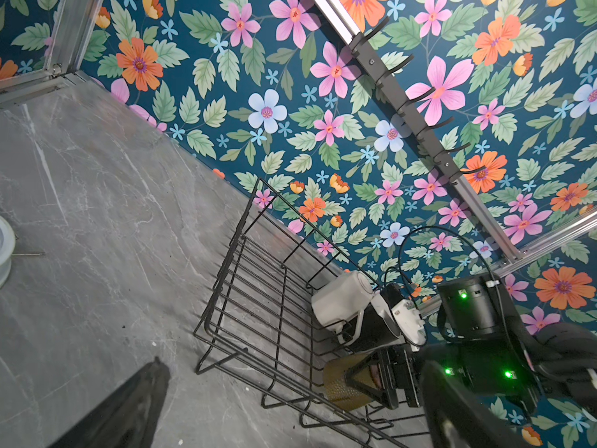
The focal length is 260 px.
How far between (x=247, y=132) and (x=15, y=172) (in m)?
0.402

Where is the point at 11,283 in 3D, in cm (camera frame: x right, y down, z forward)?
(-28.9, 5.6, 25.4)

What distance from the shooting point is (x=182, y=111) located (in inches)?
22.97

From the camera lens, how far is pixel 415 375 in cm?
32.8

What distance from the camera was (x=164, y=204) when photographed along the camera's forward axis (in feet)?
1.498

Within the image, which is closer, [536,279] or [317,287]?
[317,287]

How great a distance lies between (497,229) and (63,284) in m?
0.968

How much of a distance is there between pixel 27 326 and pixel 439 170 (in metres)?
0.804

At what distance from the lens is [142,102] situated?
0.569 metres

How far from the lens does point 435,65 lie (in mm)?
547

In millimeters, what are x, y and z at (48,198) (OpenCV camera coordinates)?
(-319, -30, 326)

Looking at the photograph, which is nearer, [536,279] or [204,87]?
[204,87]

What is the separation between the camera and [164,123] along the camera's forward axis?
1.953ft

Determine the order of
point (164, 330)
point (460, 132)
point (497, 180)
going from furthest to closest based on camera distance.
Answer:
point (497, 180) > point (460, 132) > point (164, 330)

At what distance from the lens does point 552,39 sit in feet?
1.731

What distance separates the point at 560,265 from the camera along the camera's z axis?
30.61 inches

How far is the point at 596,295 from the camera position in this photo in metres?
0.691

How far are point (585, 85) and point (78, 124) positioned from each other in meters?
0.997

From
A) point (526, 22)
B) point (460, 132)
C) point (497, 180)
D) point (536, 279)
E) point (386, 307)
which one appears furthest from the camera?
point (536, 279)

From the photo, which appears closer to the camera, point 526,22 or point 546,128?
point 526,22

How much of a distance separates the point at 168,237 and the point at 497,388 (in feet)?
1.553

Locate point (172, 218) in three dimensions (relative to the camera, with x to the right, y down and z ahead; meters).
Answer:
(-0.221, -0.009, 0.452)

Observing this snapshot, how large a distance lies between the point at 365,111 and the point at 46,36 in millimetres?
623
